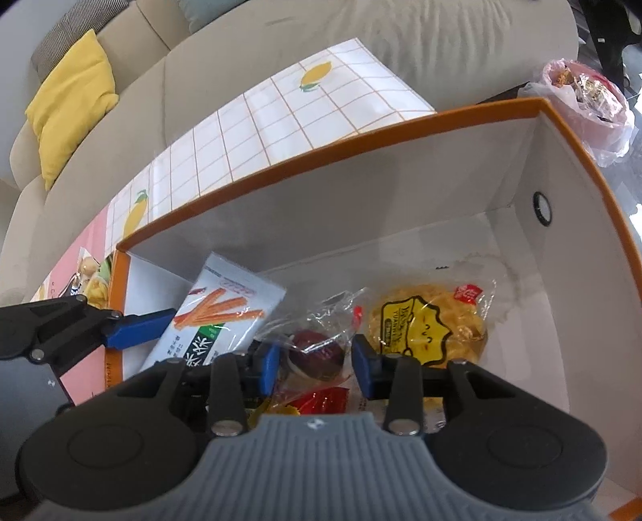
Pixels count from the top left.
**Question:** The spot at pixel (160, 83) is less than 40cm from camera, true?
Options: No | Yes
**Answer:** No

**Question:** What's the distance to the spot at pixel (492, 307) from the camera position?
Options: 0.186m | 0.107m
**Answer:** 0.186m

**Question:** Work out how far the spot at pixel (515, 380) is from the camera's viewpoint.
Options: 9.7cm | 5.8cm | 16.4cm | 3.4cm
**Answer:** 16.4cm

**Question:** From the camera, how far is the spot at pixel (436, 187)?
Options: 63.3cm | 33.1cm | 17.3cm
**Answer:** 17.3cm

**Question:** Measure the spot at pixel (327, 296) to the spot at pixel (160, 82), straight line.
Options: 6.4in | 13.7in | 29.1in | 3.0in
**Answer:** 29.1in

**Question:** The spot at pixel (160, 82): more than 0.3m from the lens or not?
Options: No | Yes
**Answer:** Yes

